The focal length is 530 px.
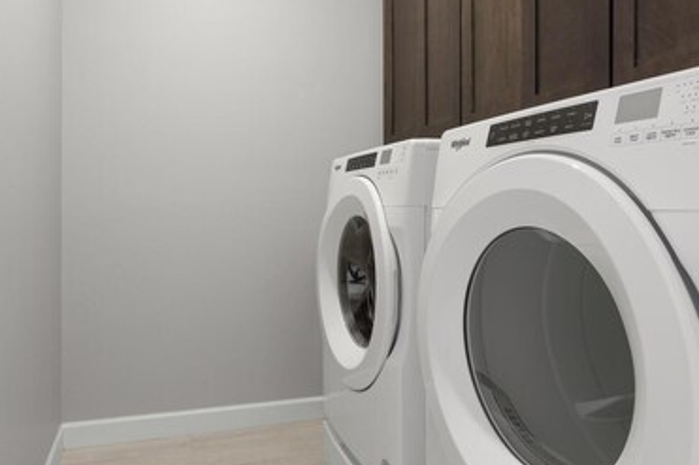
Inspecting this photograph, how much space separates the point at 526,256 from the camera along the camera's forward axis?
0.95 meters

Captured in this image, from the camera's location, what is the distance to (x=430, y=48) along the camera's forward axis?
206cm

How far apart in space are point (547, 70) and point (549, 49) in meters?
0.05

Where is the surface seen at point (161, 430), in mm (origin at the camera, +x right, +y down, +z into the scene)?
(-810, 847, 2205)

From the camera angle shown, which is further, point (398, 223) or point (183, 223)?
point (183, 223)

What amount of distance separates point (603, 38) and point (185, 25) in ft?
5.48

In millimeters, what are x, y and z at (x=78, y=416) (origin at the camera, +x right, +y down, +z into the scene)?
(-1119, 760, 2104)

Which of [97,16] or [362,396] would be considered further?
[97,16]

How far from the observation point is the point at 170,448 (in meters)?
2.11

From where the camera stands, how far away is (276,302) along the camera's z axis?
2.40 m

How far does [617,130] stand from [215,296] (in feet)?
6.31

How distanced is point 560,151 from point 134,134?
1.89 m

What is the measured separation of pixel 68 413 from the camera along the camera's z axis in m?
2.09

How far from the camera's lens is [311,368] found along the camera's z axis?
8.05ft

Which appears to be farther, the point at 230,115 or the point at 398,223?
the point at 230,115

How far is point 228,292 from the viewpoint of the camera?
2.33 metres

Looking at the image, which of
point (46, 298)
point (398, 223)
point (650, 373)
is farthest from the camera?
point (46, 298)

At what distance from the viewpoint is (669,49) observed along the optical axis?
3.77 feet

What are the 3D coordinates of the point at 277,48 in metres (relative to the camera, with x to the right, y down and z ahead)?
(-0.33, -0.83, 2.39)

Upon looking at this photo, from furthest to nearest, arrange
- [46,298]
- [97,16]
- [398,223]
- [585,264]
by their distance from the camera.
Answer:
[97,16] > [46,298] > [398,223] > [585,264]

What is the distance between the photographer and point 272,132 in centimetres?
239

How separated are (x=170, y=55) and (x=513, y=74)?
4.69ft

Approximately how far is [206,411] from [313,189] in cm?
110
